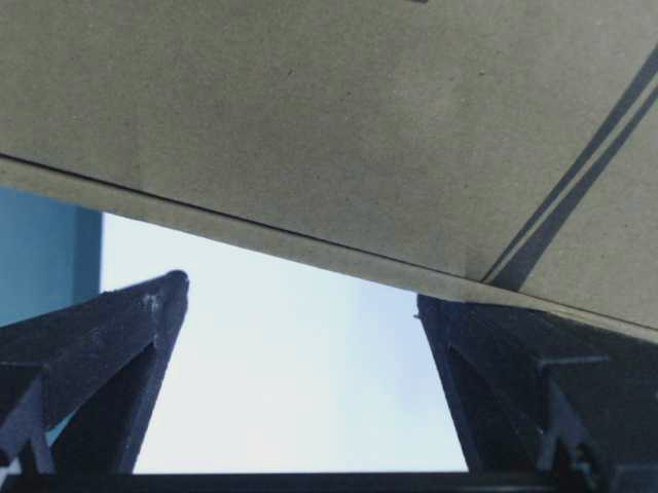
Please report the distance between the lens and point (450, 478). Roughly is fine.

about 8cm

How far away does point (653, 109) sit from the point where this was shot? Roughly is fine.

about 10cm

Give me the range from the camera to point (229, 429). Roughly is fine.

about 28cm

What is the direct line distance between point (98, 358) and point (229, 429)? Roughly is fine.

about 19cm

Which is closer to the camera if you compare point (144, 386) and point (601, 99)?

point (601, 99)

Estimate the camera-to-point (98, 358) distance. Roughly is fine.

about 10cm

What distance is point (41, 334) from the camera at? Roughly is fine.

about 10cm

